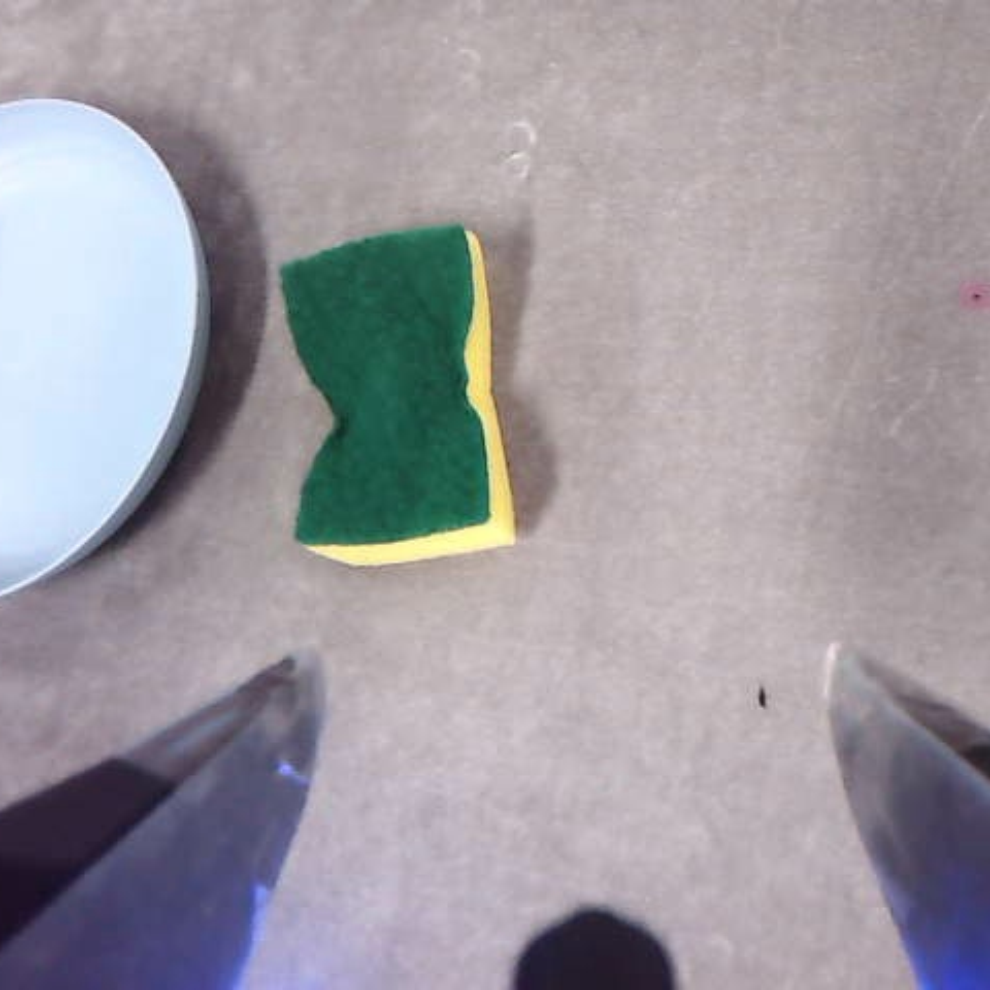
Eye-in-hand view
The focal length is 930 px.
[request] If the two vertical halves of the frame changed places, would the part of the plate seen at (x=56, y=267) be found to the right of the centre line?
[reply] yes
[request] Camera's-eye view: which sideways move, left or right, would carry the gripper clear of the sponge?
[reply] right
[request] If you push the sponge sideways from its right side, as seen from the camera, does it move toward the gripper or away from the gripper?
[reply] away from the gripper
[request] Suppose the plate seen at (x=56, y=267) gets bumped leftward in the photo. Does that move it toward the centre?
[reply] no
